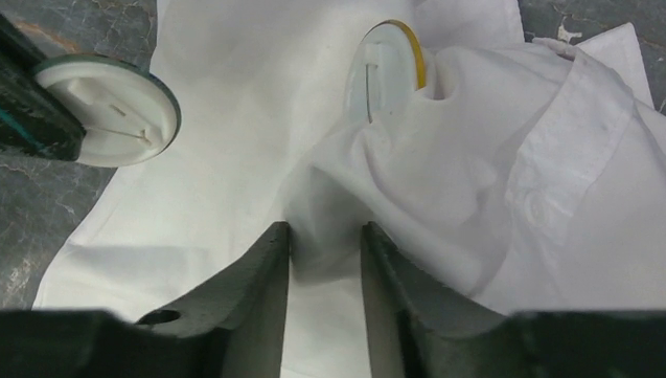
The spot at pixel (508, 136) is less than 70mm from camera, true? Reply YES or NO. NO.
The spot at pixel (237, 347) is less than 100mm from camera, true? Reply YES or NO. YES.
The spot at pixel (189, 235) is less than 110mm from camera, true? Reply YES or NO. NO.
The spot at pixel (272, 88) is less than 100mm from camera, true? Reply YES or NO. NO.
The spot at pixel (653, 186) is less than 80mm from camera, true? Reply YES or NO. NO.
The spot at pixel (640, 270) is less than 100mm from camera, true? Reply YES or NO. NO.
